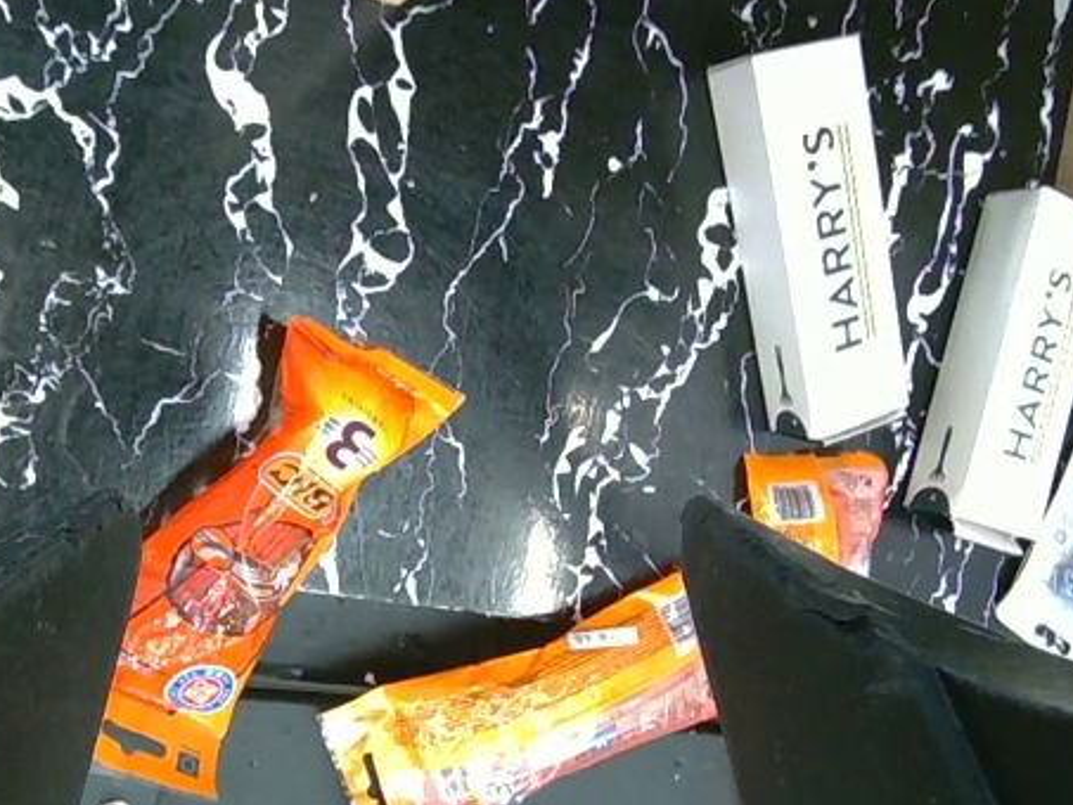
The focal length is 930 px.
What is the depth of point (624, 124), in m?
0.390
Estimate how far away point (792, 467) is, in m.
0.428
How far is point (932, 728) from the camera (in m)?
0.079
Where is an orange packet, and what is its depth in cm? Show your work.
Position in the image: (271, 545)
Endpoints: (116, 772), (372, 346)
Size in pixels = sqrt((372 - 116)**2 + (772 - 346)**2) = 497 px
True size ~ 18.0 cm
Depth = focal length * true size / size in pixels = 930 * 18.0 / 497 = 33.7 cm
